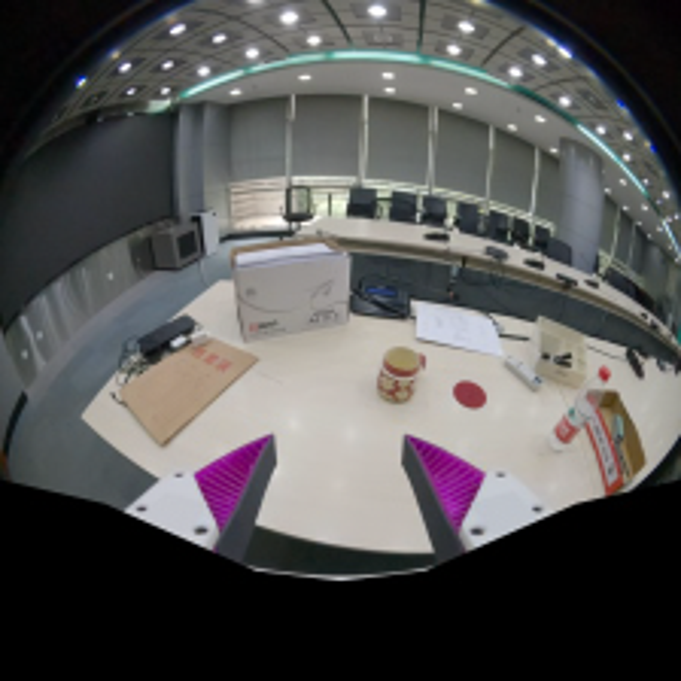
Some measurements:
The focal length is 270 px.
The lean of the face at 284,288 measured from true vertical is 1 deg.
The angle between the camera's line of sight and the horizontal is 35 deg.
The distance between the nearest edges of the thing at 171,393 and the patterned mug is 30.1 centimetres.
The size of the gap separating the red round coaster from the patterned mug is 9.1 centimetres.
